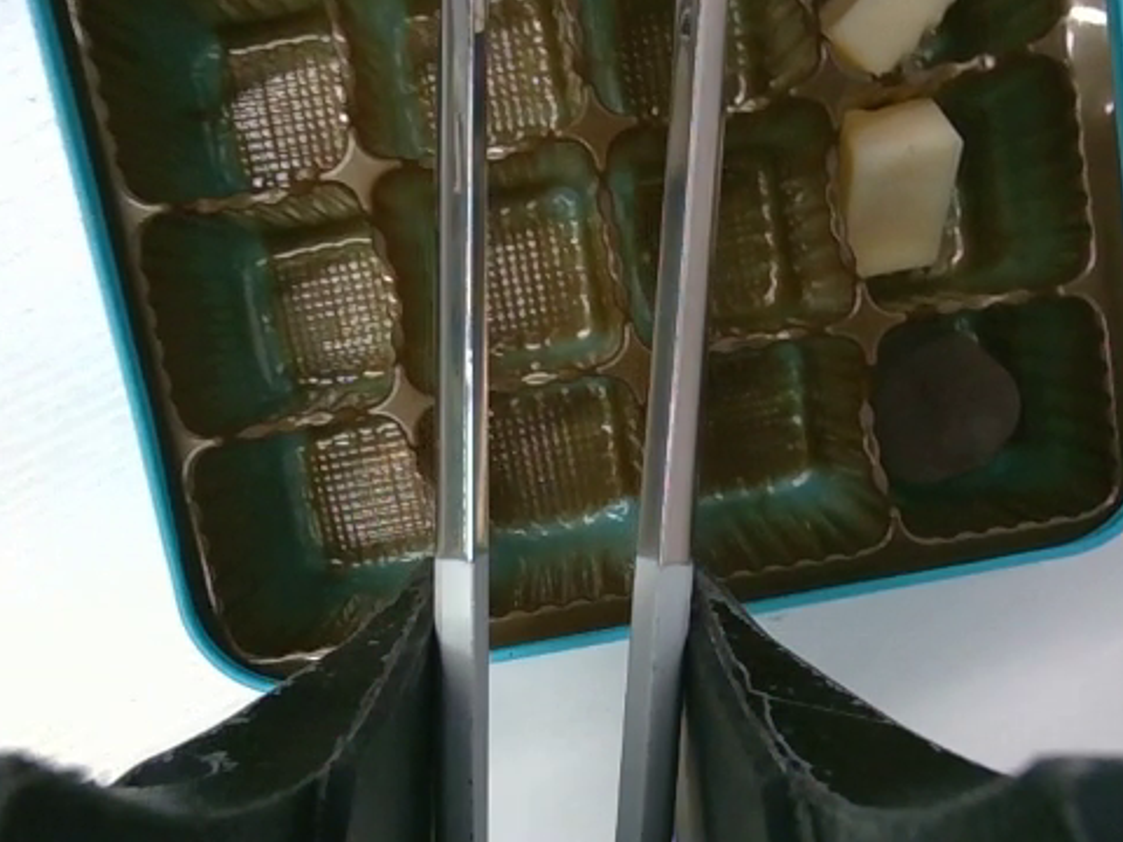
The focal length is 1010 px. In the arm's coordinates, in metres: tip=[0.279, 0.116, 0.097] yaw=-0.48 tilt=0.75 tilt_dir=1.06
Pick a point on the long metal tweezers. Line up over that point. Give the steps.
Long metal tweezers: pixel (663, 569)
Going straight down, the gripper lands at: (555, 484)
Error right in the image ≈ 0.011 m
Error up in the image ≈ 0.010 m, ignoring height (the point only appears below the landing spot because of the viewpoint)
Image right, in the arm's axes = (cos(yaw), sin(yaw)) = (cos(-0.48), sin(-0.48)) = (0.887, -0.462)
Image up, in the arm's axes = (-sin(yaw), cos(yaw)) = (0.462, 0.887)
Move = error right · image right + error up · image up = 0.011 · (0.887, -0.462) + 0.010 · (0.462, 0.887) = (0.014, 0.004) m
New position = tip + move = (0.279, 0.116) + (0.014, 0.004) = (0.293, 0.120) m
Distance to move = √(0.014² + 0.004²) = 0.015 m
Already lined up (within 0.02 m)? 0.015 < 0.02, so yes
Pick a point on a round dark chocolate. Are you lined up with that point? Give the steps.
Round dark chocolate: pixel (946, 389)
Going straight down, the gripper lands at: (555, 484)
Error right in the image ≈ 0.080 m
Error up in the image ≈ 0.024 m
Image right, in the arm's axes = (cos(yaw), sin(yaw)) = (cos(-0.48), sin(-0.48)) = (0.887, -0.462)
Image up, in the arm's axes = (-sin(yaw), cos(yaw)) = (0.462, 0.887)
Move = error right · image right + error up · image up = 0.080 · (0.887, -0.462) + 0.024 · (0.462, 0.887) = (0.082, -0.016) m
New position = tip + move = (0.279, 0.116) + (0.082, -0.016) = (0.361, 0.100) m
Distance to move = √(0.082² + (-0.016)²) = 0.084 m
Lined up (within 0.02 m)? 0.084 ≥ 0.02, so no
